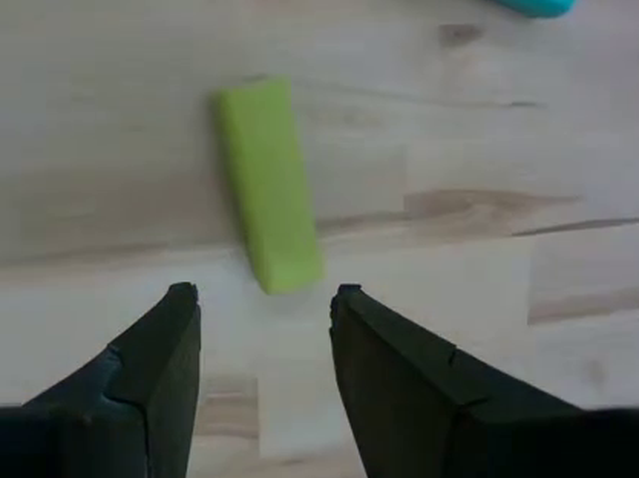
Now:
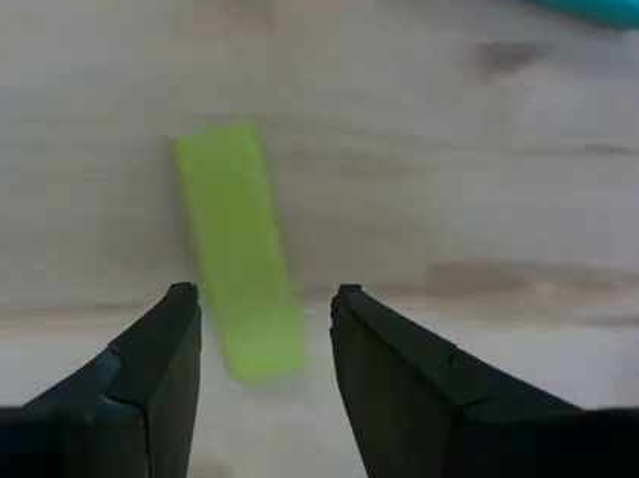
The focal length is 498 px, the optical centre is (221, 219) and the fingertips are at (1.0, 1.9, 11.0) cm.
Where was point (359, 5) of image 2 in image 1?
out of view
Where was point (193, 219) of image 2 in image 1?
[239, 161]
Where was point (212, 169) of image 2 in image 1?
[254, 118]
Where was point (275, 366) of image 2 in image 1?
[303, 281]
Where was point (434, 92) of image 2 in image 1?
[407, 61]
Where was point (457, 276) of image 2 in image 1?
[423, 202]
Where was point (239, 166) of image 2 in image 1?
[275, 115]
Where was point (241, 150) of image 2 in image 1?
[276, 102]
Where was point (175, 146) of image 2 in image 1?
[222, 102]
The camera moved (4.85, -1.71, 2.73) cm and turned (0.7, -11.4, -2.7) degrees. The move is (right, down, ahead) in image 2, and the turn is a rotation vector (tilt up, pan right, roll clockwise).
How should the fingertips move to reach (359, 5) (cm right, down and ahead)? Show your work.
Same point in image 1: out of view, so can't triangulate
Estimated depth ≈ 14.1 cm
Right of the camera = (x - centre x) × depth / focal length = (359 - 221) × 14.1 / 498 = 3.9 cm
Down from the camera = (y - centre y) × depth / focal length = (5 - 219) × 14.1 / 498 = -6.1 cm
From the fingertips = (right, down, depth) - fingertips = (3.9, -6.1, 14.1) - (1.0, 1.9, 11.0) = (2.9, -8.0, 3.1) cm
Would closing now pinch that exact spot? no
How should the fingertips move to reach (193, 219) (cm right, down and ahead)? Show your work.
Same point in image 1: (239, 161)
Lens distortion: small
Corrected for the turn = (239, 161) rotated by (-0.7, 11.4, 2.7) degrees = (343, 169)
Disparity in x = 343 - 193 = 150 px
Pixels from centre = 343 - 221 = 122 px
Depth = (focal length × move right - pixels from centre × move ahead) / disparity = (498 × 4.85 - 122 × 2.73) / 150 = (2415.3 - 333.06) / 150 = 2082.24 / 150 = 13.9 cm
Right of the camera = (x - centre x) × depth / focal length = (193 - 221) × 13.9 / 498 = -0.8 cm
Down from the camera = (y - centre y) × depth / focal length = (219 - 219) × 13.9 / 498 = 0.0 cm
From the fingertips = (right, down, depth) - fingertips = (-0.8, 0.0, 13.9) - (1.0, 1.9, 11.0) = (-1.8, -1.9, 2.9) cm
Would closing now pinch that exact spot? no
